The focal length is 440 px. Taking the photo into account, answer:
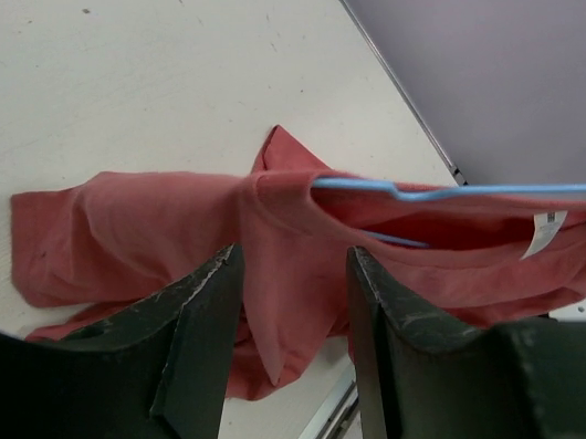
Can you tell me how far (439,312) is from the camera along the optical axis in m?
0.088

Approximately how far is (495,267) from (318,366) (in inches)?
11.28

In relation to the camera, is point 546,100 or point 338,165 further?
point 546,100

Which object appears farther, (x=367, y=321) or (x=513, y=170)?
(x=513, y=170)

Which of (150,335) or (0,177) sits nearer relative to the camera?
(150,335)

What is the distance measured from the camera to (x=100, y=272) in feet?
1.105

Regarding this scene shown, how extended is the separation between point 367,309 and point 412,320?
1.0cm

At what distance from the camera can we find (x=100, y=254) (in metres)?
0.329

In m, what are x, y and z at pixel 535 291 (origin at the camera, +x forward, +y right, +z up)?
(0.278, 0.159, -0.047)

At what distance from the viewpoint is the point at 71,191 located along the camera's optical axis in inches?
14.73

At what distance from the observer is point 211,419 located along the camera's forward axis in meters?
0.106

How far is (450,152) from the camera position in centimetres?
78.8

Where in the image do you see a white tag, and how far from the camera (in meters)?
(542, 232), 0.238 meters

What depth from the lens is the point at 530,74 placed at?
640 mm

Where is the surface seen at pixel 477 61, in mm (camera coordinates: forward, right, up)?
(673, 295, 253)

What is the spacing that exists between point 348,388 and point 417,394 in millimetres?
496

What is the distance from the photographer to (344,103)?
2.052ft

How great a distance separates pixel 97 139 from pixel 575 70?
2.097 feet
